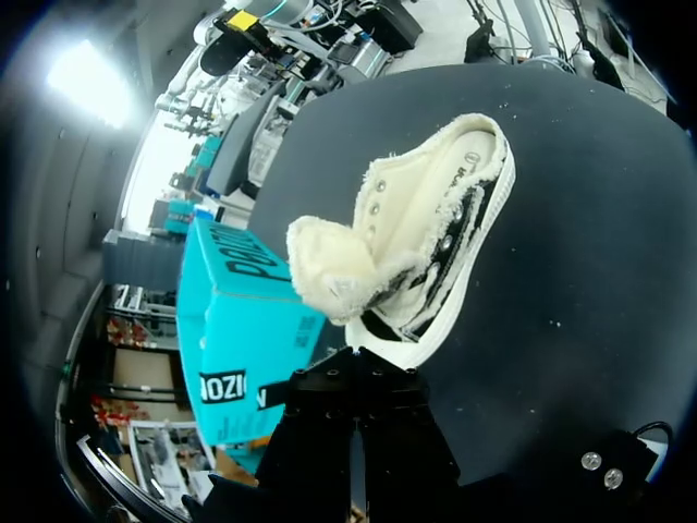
Q1. is the camera less than 6 m away from the point at column 166, row 306
(Y/N)
A1. Y

Q2. Compared to the point at column 513, row 313, how much farther from the lens is the point at column 233, row 270?
A2. 0.092 m

Q3. For this image, is the point at column 202, row 245 less than 0.7 m away from the camera? (Y/N)
A3. Y

Q4. Estimate the distance that separates the point at column 210, row 357 and the point at column 333, row 335.
A4. 0.158 m

